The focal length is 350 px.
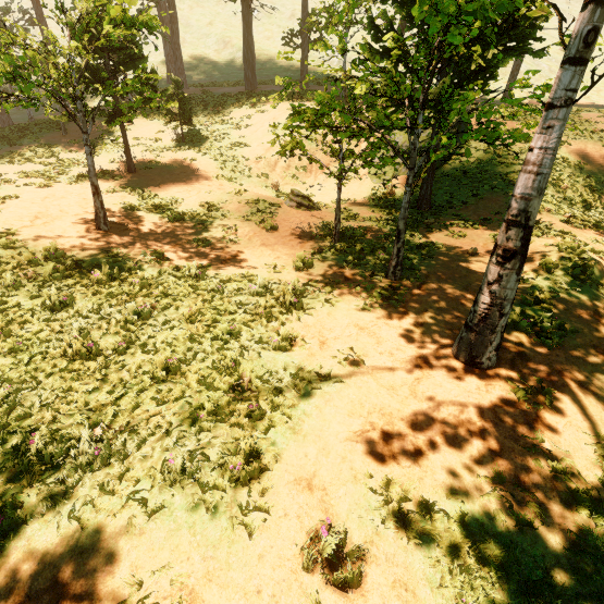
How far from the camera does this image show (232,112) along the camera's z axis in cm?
2443

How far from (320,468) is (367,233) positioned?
10.5 m

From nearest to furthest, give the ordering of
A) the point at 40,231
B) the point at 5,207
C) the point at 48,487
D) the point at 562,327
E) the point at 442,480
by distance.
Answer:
1. the point at 48,487
2. the point at 442,480
3. the point at 562,327
4. the point at 40,231
5. the point at 5,207

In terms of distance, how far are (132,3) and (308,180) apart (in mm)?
13561

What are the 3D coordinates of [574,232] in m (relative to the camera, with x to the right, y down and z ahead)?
(10.65, -2.76, 14.26)

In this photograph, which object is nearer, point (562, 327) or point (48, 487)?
point (48, 487)

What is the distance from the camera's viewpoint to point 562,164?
60.3 ft

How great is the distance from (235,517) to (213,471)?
0.68 m

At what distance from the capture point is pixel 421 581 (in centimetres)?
420

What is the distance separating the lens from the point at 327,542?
416cm

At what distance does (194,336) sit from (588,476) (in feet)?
24.1

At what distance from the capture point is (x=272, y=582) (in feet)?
13.0

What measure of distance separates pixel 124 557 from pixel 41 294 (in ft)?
23.7

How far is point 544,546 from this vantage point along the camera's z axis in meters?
4.81

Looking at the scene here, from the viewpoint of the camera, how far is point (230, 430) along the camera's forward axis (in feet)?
17.8

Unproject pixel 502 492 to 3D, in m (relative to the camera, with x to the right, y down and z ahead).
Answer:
(2.91, 2.78, 5.31)

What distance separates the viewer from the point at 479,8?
536 cm

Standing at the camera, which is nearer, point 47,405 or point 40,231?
point 47,405

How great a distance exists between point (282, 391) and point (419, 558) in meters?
3.08

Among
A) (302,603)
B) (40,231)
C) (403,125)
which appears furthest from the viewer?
(40,231)

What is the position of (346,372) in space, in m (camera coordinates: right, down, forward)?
(0.86, 1.38, 6.93)

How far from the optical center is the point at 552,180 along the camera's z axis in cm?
1744

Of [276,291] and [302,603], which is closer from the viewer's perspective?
[302,603]
